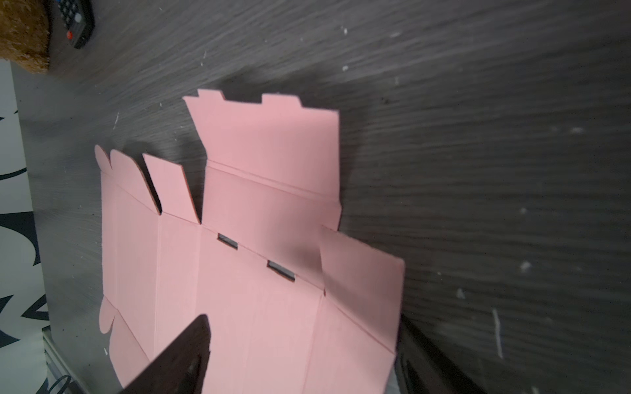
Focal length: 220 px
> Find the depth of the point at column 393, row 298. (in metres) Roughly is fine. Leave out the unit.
0.09
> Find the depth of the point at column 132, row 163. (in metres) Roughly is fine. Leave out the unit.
0.19
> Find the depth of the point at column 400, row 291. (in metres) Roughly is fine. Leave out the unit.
0.09
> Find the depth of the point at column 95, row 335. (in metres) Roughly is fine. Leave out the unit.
0.32
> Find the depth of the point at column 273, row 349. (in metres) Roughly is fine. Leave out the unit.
0.13
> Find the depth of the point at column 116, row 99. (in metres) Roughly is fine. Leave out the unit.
0.21
